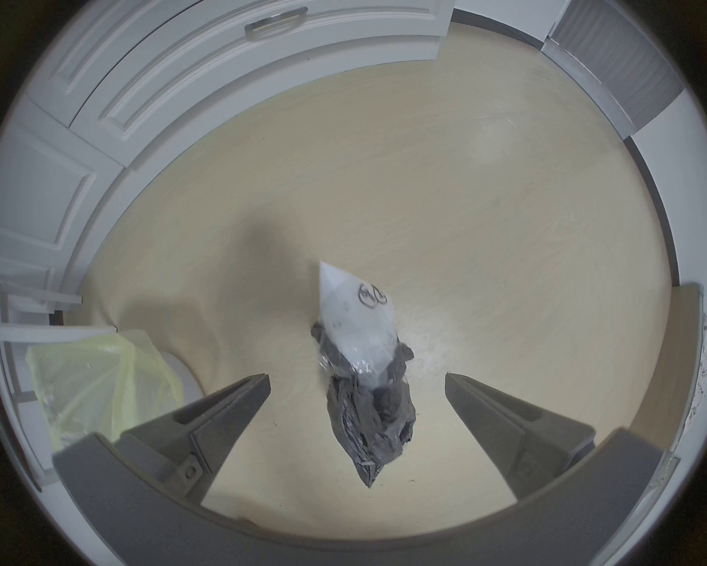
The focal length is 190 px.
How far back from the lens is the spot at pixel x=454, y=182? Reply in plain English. The photo places the spot at pixel x=454, y=182 at a depth of 10.1 inches.
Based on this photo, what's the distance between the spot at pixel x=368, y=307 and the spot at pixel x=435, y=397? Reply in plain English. A straight line from the spot at pixel x=368, y=307 to the spot at pixel x=435, y=397 would be 6.9 inches long.
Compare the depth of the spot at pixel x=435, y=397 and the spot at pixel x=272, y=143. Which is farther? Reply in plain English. Of the spot at pixel x=435, y=397 and the spot at pixel x=272, y=143, the one sitting further away is the spot at pixel x=272, y=143.
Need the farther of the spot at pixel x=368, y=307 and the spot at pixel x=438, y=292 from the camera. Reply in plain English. Between the spot at pixel x=368, y=307 and the spot at pixel x=438, y=292, the more distant from the lens is the spot at pixel x=438, y=292.
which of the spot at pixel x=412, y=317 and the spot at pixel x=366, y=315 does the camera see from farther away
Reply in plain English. Seen from the camera, of the spot at pixel x=412, y=317 and the spot at pixel x=366, y=315 the further one is the spot at pixel x=412, y=317.
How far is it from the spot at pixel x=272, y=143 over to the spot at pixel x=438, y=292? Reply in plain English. The distance from the spot at pixel x=272, y=143 to the spot at pixel x=438, y=292 is 14.5 inches.
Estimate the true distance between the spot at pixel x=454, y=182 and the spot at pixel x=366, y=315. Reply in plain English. Measured in 3D, the distance from the spot at pixel x=454, y=182 to the spot at pixel x=366, y=315 is 10.0 inches.
